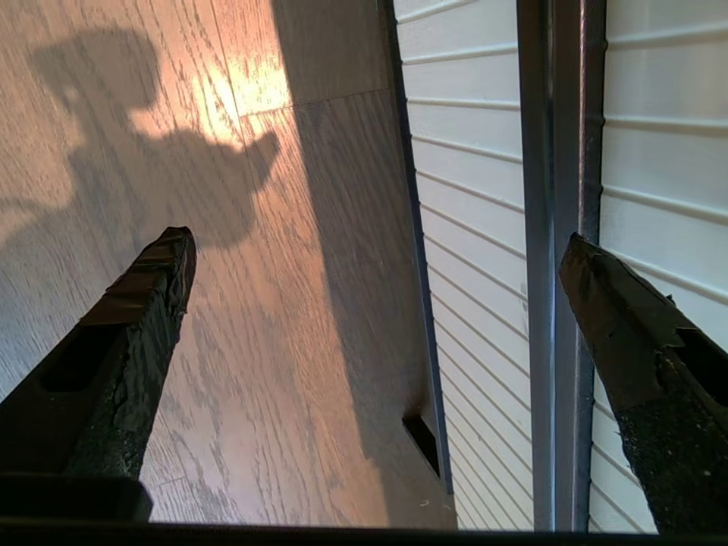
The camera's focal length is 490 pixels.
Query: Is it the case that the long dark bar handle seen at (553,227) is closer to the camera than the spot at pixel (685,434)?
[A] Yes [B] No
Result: B
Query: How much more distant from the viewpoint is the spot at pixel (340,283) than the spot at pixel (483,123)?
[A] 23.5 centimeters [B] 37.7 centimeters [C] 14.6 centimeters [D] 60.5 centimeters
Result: A
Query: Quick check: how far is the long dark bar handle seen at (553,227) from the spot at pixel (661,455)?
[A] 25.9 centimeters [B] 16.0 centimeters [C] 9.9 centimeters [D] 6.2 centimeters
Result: C
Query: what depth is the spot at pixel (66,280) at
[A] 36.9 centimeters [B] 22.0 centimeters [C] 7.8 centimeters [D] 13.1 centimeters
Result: A
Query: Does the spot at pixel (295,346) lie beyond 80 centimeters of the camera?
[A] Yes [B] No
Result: B
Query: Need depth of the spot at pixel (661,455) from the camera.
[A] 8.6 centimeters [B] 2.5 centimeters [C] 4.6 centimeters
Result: A
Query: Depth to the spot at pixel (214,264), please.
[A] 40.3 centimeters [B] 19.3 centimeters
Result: A
